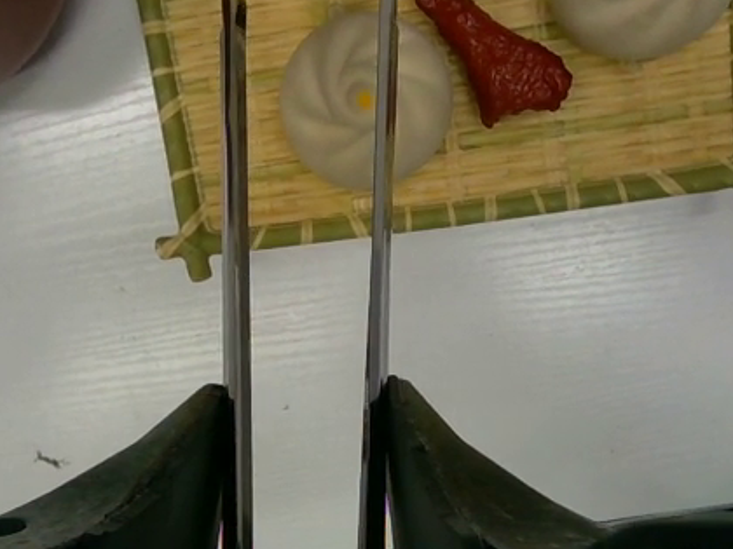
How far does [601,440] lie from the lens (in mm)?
294

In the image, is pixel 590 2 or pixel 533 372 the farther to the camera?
pixel 533 372

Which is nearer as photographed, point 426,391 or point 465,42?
point 465,42

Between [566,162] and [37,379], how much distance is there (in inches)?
9.41

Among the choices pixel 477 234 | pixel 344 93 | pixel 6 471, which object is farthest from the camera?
pixel 6 471

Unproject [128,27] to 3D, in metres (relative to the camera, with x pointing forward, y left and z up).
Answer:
(0.260, 0.090, 0.094)

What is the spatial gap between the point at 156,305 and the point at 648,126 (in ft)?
0.67

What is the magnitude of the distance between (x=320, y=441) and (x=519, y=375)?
9.0cm

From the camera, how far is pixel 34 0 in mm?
222

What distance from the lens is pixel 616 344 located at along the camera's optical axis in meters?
0.28

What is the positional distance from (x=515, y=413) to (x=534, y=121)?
12.0cm

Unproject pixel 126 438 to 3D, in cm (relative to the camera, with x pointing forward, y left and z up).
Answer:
(30.3, 10.8, -7.4)

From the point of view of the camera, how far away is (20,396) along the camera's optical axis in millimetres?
299

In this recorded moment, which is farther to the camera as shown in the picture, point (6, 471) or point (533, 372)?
point (6, 471)

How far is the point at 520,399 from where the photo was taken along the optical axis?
0.29 meters

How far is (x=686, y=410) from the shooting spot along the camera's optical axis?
0.29 metres

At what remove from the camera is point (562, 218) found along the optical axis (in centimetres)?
27.2

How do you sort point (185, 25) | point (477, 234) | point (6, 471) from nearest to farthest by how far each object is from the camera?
point (185, 25)
point (477, 234)
point (6, 471)

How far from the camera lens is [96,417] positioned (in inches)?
11.84

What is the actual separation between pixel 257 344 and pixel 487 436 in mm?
106

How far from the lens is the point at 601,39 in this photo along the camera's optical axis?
23.1cm

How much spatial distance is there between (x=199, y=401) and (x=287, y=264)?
15.6 cm

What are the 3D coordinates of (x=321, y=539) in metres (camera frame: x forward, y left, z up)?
(0.311, 0.020, -0.122)
